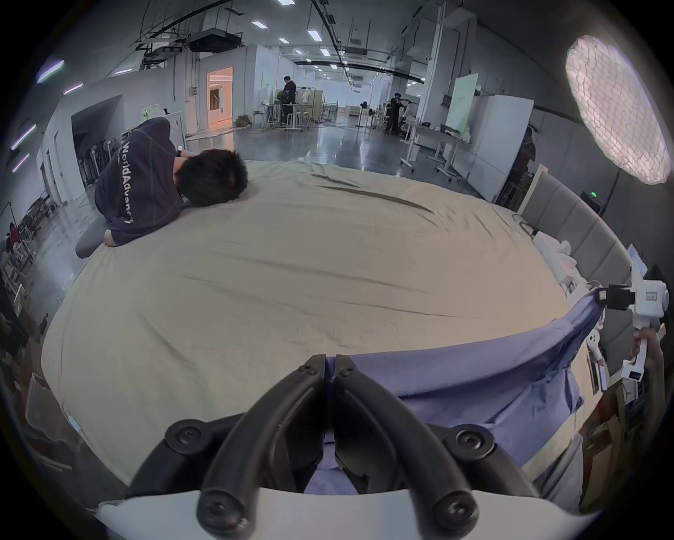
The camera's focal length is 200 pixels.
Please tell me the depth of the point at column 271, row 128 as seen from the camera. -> The point at column 271, row 128 appears at a camera distance of 450.0 cm.
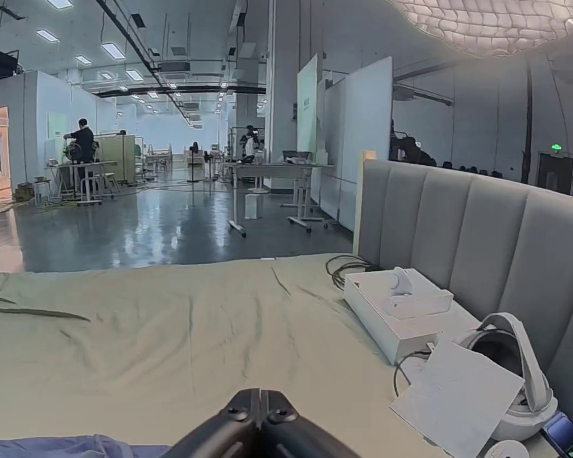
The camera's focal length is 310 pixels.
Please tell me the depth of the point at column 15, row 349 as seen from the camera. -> The point at column 15, row 349 appears at a camera distance of 44.4 cm.
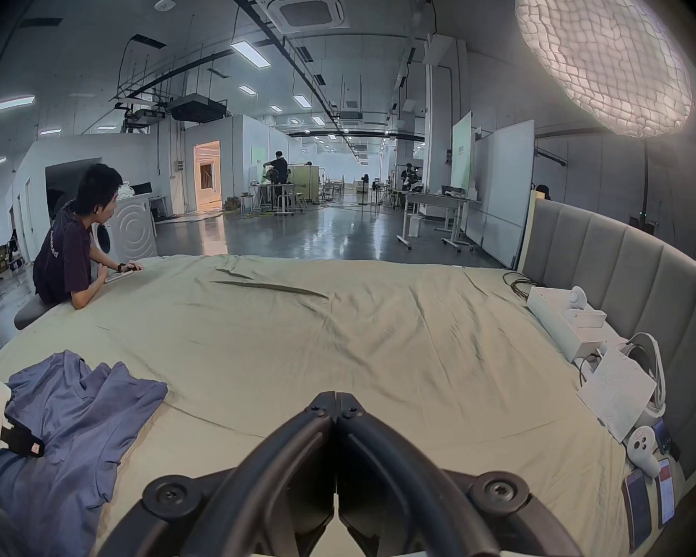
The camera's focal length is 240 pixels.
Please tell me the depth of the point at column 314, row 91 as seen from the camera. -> The point at column 314, row 91 appears at a camera distance of 554.3 cm.
